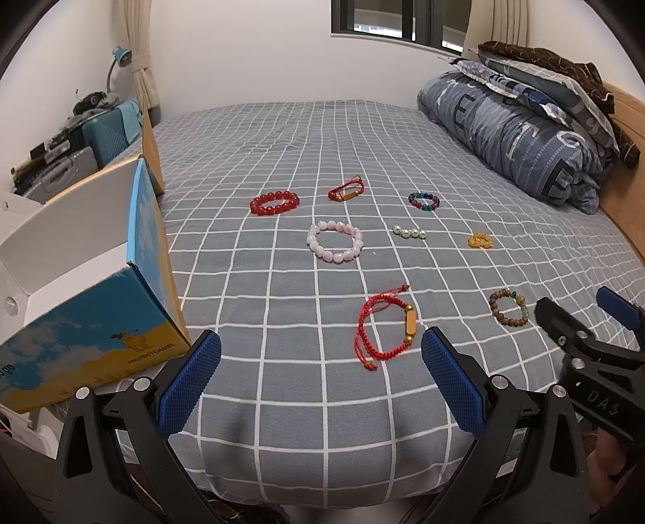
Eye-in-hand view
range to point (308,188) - 17 in.
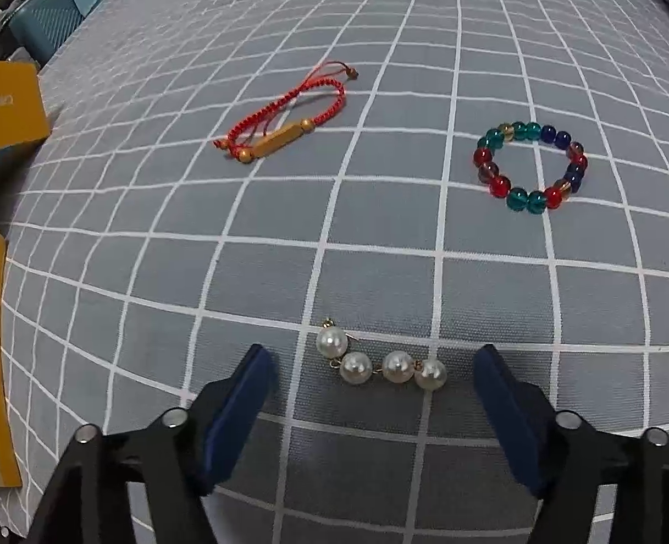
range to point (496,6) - 10 in.
